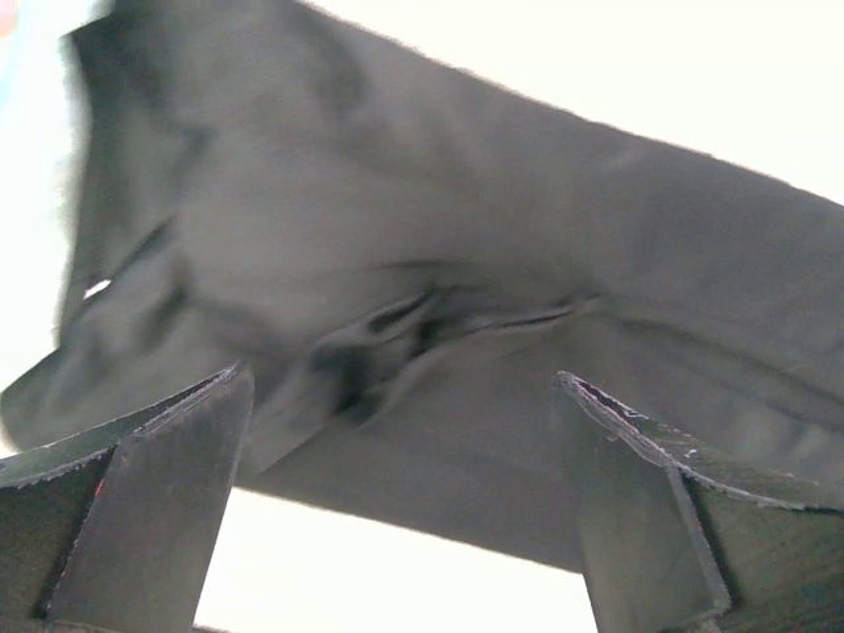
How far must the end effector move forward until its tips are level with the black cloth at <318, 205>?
I'd say 9.1 centimetres.

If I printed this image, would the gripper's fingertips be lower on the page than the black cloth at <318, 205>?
Yes.

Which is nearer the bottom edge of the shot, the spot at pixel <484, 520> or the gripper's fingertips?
The spot at pixel <484, 520> is nearer the bottom of the shot than the gripper's fingertips.

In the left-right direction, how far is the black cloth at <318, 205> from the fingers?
My estimate is 3.7 centimetres left.

